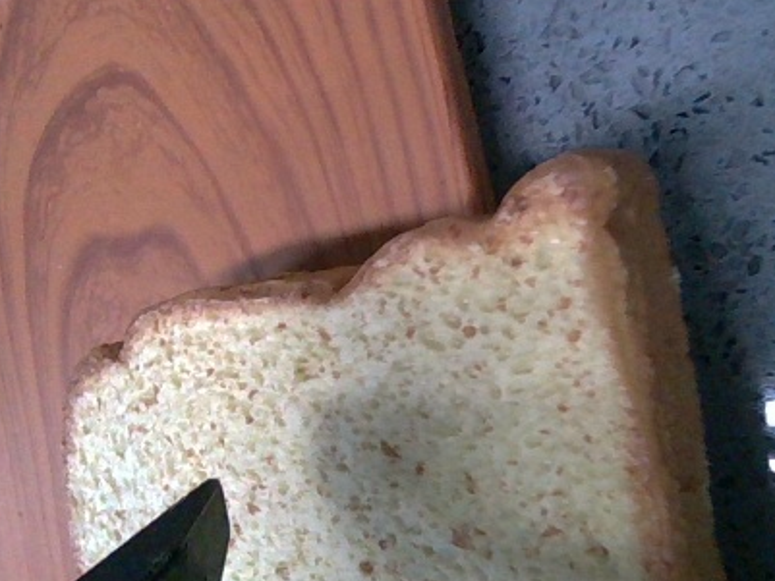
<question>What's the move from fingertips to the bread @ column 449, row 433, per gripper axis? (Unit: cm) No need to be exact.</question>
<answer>left: 1 centimeter / up: 1 centimeter / forward: 0 centimeters</answer>
